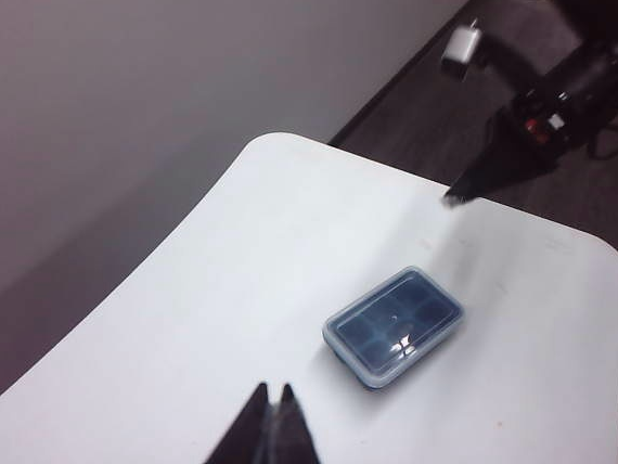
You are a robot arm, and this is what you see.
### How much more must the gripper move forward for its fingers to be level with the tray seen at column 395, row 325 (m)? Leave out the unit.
0.244

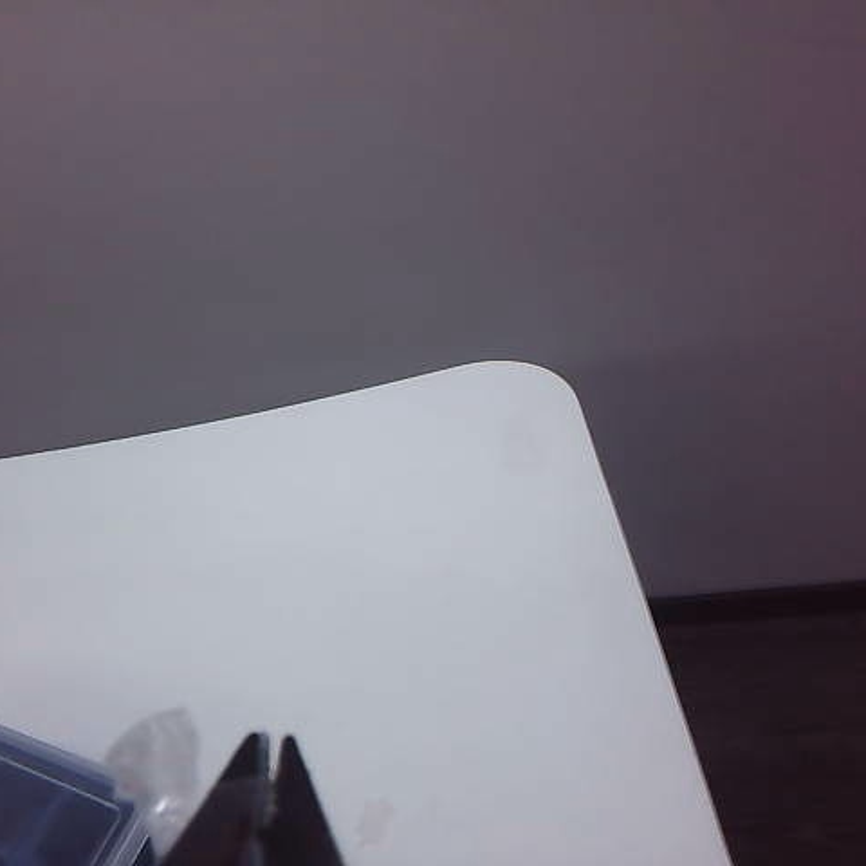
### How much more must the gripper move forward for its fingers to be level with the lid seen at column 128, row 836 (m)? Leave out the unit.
0.093

